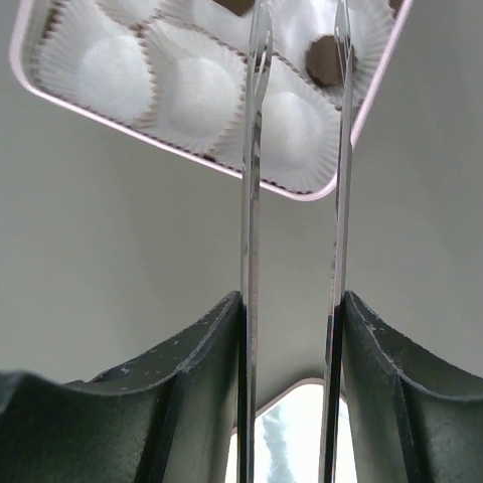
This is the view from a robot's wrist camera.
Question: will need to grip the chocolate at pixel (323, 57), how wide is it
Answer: Roughly 1.8 centimeters.

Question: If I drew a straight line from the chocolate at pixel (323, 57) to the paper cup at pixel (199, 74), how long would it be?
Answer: Roughly 8.1 centimeters.

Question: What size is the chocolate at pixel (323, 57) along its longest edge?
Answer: Roughly 2.8 centimeters.

